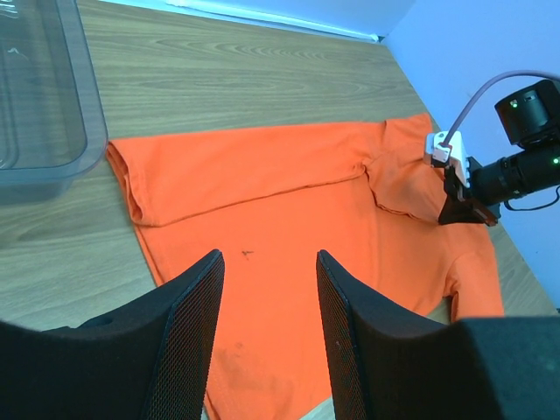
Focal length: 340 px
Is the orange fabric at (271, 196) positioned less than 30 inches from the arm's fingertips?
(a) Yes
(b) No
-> a
